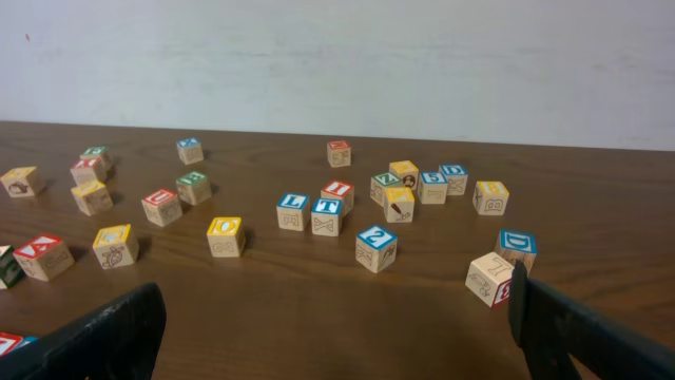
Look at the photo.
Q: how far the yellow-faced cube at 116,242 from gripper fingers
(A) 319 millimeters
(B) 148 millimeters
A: A
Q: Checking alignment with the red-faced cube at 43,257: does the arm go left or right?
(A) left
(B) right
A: A
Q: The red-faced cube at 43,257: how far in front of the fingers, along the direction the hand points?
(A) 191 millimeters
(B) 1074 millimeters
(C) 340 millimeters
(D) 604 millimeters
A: A
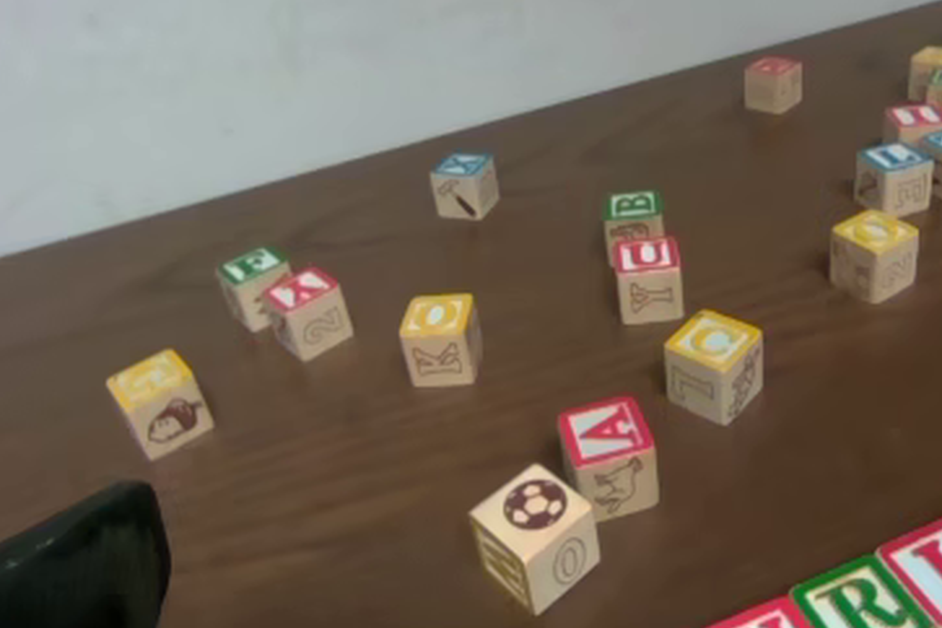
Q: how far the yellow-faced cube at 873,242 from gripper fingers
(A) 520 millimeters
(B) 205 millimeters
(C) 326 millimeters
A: C
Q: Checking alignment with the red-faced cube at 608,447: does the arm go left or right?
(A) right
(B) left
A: A
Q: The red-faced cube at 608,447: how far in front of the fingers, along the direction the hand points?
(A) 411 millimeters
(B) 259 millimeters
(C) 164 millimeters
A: C
